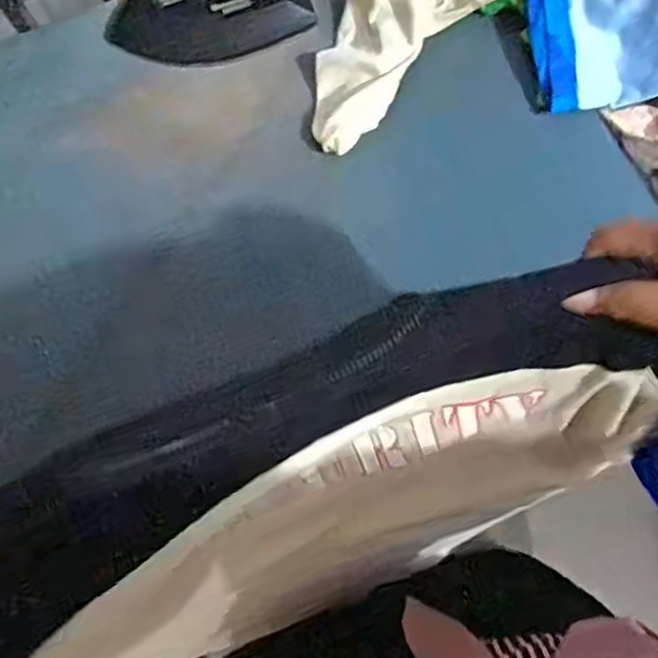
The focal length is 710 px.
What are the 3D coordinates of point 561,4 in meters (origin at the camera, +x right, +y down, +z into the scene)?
(0.210, -0.291, 0.629)

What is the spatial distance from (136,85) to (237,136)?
12.6cm

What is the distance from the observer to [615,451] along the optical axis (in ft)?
1.790

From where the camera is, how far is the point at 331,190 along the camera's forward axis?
2.061 feet

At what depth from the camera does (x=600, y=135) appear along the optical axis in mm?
624

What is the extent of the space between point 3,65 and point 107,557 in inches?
20.85

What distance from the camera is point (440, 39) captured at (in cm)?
66.7

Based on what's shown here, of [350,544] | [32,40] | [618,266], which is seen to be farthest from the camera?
[32,40]

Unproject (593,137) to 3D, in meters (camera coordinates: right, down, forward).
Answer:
(0.237, -0.171, 0.623)

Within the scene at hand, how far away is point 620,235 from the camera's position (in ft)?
1.143

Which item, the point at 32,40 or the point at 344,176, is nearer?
the point at 344,176

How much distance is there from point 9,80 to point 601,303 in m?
0.618

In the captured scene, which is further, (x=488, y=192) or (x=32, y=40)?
(x=32, y=40)

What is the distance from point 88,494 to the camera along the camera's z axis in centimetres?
42.4

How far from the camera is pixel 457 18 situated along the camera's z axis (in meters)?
0.664

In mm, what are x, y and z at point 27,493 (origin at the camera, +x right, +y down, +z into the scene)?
(-169, 93, 412)

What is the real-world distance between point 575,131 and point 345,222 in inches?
8.73

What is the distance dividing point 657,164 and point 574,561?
2.533 feet

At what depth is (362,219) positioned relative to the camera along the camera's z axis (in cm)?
61.6

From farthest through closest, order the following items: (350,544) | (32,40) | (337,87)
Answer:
(32,40)
(337,87)
(350,544)

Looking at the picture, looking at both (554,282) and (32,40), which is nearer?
(554,282)

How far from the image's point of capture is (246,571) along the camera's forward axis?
57.3 cm

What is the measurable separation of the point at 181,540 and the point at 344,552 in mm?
195
